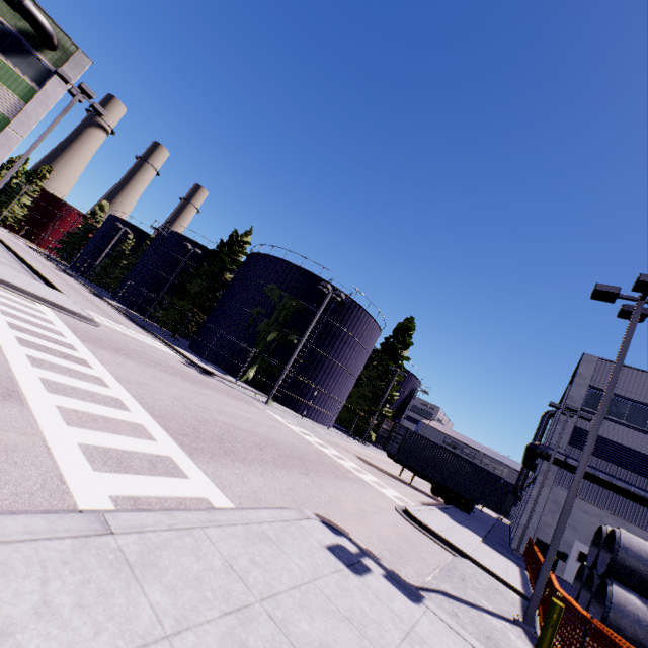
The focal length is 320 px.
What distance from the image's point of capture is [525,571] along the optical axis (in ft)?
52.9

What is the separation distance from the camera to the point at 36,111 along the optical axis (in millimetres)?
22203

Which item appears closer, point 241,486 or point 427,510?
point 241,486

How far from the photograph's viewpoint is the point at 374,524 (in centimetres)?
1002

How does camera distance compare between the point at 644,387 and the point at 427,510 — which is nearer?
the point at 427,510

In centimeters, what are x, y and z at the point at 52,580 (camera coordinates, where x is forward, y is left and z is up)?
(262, 220, -207)

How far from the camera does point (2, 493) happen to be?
353 centimetres

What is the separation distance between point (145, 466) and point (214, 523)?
2011mm

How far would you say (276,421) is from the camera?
19438 millimetres

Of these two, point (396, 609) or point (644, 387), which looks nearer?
point (396, 609)

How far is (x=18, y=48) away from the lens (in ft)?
68.8

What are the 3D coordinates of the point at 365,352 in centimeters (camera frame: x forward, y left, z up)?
(3541, -448, -315)

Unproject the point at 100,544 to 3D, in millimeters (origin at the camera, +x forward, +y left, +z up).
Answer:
(3232, 2227, -2197)

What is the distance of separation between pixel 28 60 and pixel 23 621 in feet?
107

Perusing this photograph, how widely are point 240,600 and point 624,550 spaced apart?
14903 millimetres

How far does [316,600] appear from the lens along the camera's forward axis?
4266 millimetres

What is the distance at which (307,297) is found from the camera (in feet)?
101

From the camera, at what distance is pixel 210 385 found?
61.7 ft

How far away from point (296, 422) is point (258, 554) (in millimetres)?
19137

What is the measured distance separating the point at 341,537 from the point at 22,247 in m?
59.3

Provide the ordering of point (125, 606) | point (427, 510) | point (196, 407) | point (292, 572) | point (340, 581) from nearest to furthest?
point (125, 606) < point (292, 572) < point (340, 581) < point (196, 407) < point (427, 510)

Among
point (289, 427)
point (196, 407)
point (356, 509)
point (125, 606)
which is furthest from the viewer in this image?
point (289, 427)

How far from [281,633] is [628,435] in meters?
28.3
